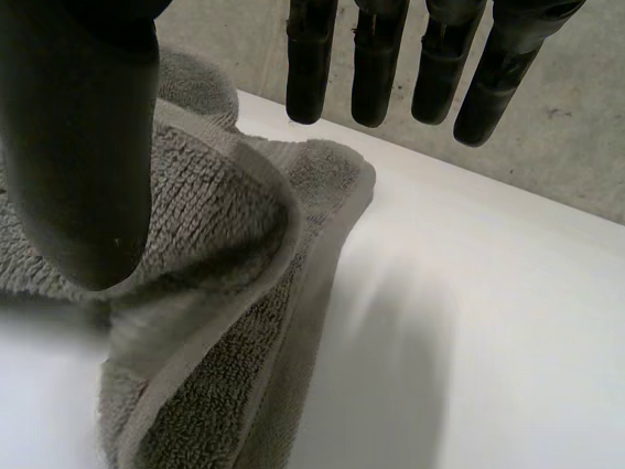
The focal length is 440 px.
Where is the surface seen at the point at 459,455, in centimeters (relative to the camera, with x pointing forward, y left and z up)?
(24.6, -8.3, -12.5)

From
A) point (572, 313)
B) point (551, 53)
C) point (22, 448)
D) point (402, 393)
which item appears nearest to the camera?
point (22, 448)

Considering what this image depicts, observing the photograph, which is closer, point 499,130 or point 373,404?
point 373,404

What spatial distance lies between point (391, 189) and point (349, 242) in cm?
13.7

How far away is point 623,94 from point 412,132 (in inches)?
10.12

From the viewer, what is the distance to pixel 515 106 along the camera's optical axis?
0.580 metres

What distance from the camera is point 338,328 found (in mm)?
304

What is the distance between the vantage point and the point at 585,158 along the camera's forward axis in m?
0.573

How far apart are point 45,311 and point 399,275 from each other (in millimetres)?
261

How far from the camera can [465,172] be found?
0.611 meters

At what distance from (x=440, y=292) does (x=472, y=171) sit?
321mm

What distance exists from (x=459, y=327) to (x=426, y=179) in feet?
0.870

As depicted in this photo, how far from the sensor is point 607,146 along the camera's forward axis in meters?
0.559

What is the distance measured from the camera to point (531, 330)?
0.348 meters

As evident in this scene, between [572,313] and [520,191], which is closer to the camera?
[572,313]

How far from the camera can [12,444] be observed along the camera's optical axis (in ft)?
0.653

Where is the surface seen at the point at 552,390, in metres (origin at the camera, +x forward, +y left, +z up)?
(0.301, -0.166, -0.108)

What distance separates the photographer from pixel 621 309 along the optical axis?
40.0 cm

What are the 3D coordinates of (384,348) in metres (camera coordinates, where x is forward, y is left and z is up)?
(0.299, -0.049, -0.078)

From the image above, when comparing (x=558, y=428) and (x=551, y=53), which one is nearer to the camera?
(x=558, y=428)

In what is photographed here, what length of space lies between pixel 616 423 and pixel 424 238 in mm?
204

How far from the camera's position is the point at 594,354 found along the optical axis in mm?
339

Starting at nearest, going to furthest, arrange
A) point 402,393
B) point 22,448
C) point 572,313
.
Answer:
point 22,448 < point 402,393 < point 572,313
